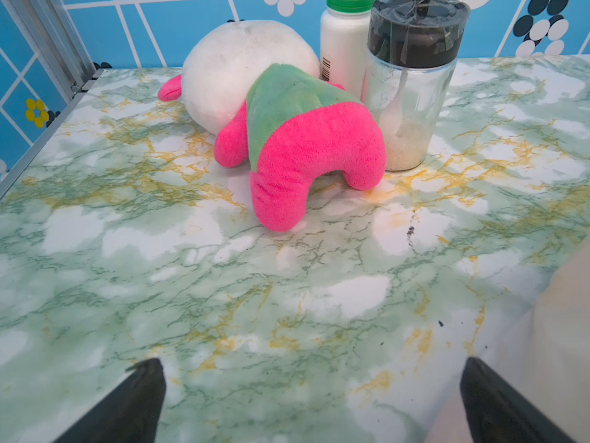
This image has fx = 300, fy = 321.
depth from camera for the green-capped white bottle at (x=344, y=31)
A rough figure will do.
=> 0.24 m
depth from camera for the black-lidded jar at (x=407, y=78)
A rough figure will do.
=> 0.19 m
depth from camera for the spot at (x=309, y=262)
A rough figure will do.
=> 0.21 m
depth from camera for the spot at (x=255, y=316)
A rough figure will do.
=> 0.19 m
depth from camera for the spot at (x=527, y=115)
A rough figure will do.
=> 0.29 m
